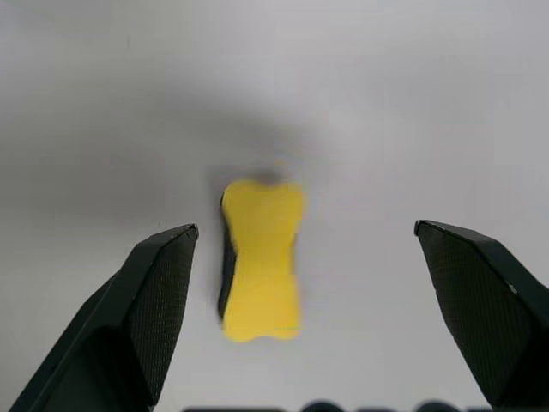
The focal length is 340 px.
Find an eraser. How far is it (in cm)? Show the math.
Location: (259, 258)
Edge pixels: (260, 338), (262, 182)
Size in pixels = √((262 - 260)² + (338 - 182)²) = 156 px
Real size ≈ 7.4 cm
Depth = focal length · real size / size in pixels = 340 · 7.4 / 156 = 16.1 cm
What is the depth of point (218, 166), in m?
0.172
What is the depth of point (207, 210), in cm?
17.1
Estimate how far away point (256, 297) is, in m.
0.160
